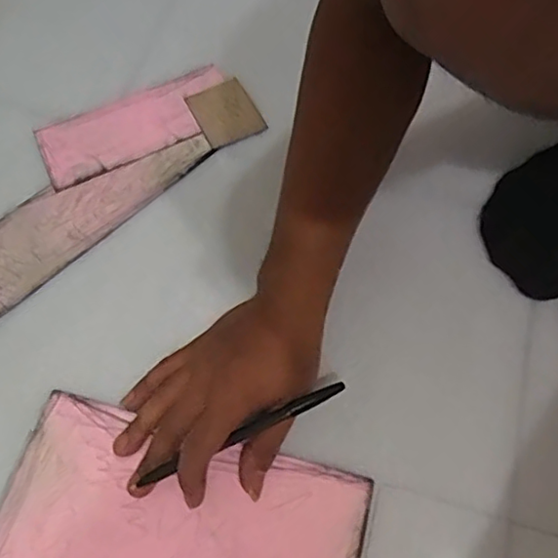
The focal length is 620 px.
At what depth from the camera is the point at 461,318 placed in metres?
0.479

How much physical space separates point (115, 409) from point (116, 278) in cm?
10.6

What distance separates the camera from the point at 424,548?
1.358ft

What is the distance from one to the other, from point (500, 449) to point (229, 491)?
188mm

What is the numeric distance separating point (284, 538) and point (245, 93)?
384mm

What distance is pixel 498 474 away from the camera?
0.430 meters

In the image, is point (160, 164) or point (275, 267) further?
point (160, 164)

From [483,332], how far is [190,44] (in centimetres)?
39.8

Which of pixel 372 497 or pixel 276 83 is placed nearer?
pixel 372 497

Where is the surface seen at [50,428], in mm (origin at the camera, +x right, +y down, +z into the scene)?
(-165, 107, 449)

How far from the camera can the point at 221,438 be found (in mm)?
408

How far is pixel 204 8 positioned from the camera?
63.6cm

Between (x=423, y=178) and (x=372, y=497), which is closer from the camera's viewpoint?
(x=372, y=497)

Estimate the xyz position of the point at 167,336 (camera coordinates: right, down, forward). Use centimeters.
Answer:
(-8.6, 4.3, 47.6)

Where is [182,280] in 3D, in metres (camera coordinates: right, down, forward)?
(-0.078, 0.001, 0.501)

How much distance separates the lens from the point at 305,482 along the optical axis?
17.00 inches

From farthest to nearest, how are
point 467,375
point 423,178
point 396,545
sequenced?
1. point 423,178
2. point 467,375
3. point 396,545

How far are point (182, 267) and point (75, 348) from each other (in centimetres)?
10.4

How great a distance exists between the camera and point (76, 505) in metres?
0.426

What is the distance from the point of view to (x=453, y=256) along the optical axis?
50.2 centimetres

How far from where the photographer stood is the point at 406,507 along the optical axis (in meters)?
0.424

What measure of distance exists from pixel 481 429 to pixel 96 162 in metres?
0.388

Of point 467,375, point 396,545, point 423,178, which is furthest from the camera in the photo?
point 423,178
